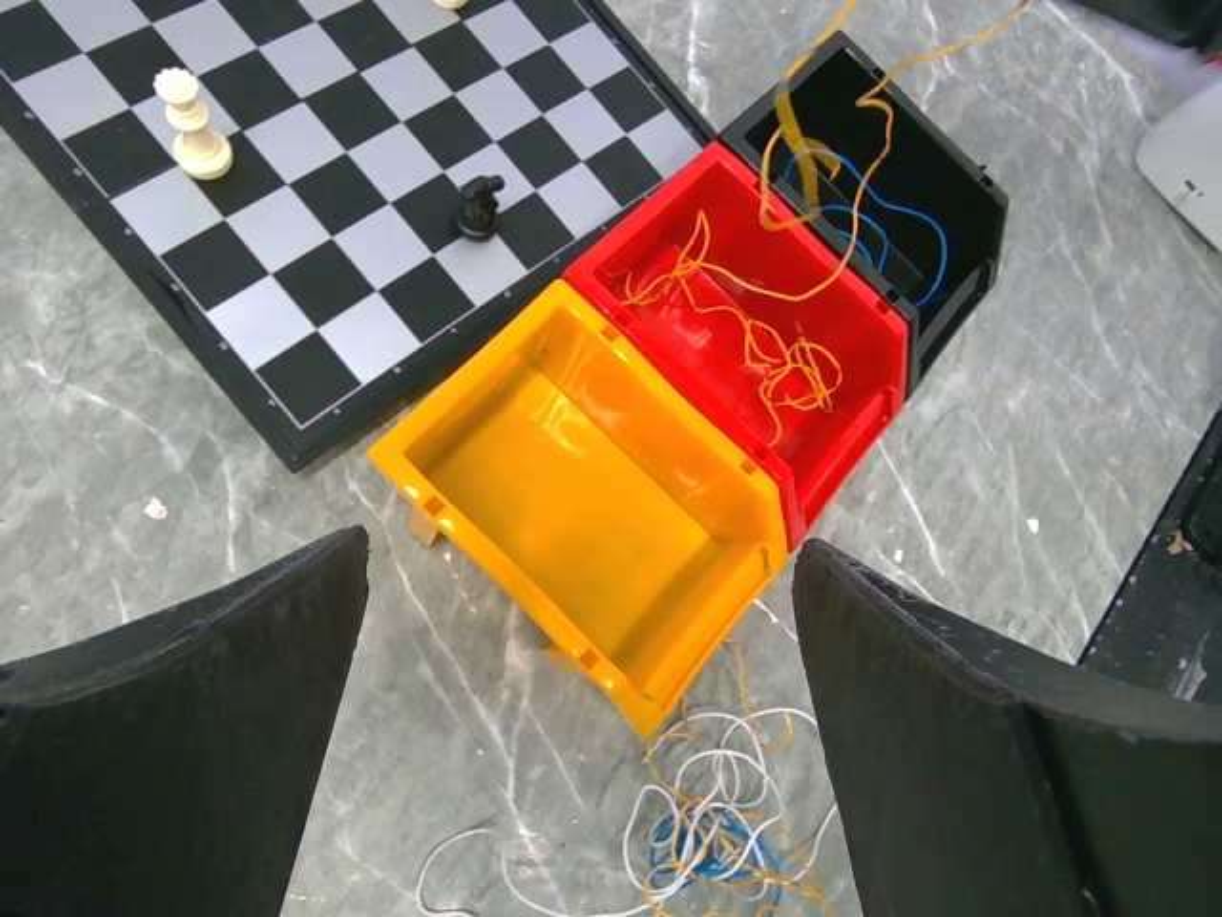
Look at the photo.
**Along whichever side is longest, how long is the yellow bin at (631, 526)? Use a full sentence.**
In the real world, the longest dimension of the yellow bin at (631, 526) is about 0.178 meters.

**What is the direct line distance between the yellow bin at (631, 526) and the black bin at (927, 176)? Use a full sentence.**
A straight line from the yellow bin at (631, 526) to the black bin at (927, 176) would be 0.278 meters long.

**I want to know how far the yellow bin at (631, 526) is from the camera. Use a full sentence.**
The camera sees the yellow bin at (631, 526) at a depth of 0.403 meters.

